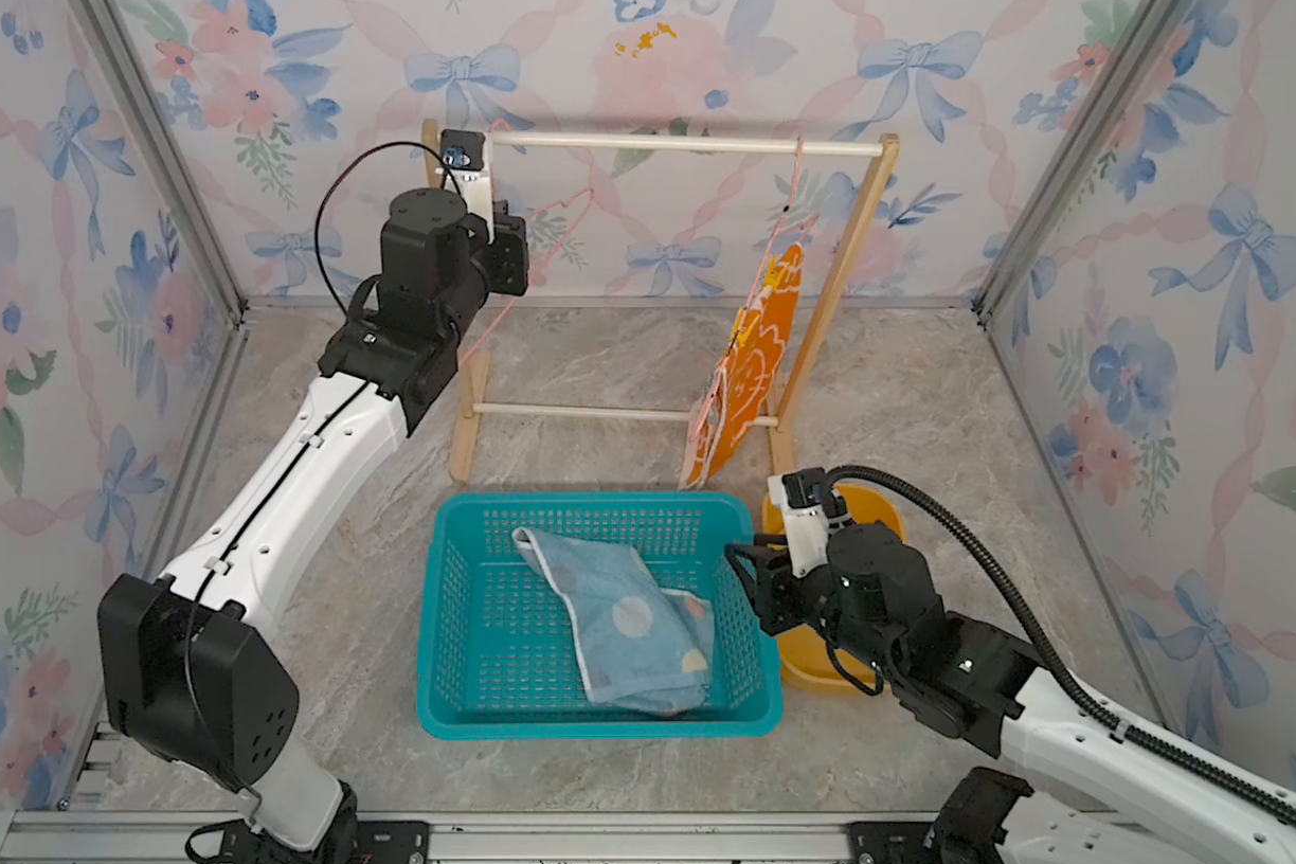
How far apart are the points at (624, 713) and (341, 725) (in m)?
0.301
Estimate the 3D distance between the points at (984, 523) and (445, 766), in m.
0.711
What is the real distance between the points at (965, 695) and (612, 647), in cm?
38.0
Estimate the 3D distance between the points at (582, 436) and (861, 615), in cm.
52.2
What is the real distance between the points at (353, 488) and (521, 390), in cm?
60.6
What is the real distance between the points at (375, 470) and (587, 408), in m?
0.581
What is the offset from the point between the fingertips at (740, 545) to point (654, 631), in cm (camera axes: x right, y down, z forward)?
-8.1, 10.4, 5.5
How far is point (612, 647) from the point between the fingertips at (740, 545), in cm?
18.0
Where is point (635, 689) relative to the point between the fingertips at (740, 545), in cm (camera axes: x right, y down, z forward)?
-10.5, 15.6, 2.5
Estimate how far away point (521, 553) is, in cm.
90.0
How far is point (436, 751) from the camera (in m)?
0.827
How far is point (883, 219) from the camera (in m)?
1.152
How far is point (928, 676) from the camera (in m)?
0.582
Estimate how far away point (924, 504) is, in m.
0.546
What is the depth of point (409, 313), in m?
0.593
